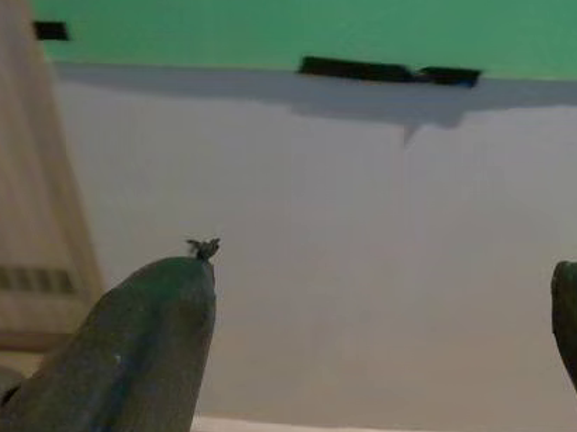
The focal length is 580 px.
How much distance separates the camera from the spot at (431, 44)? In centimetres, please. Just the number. 49.5
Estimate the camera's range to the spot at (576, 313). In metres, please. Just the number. 0.087
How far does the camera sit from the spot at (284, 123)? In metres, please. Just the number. 0.563
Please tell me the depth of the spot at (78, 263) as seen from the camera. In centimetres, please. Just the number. 88.6
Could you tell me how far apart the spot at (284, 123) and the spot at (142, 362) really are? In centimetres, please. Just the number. 50.6
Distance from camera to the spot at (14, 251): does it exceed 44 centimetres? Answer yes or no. yes
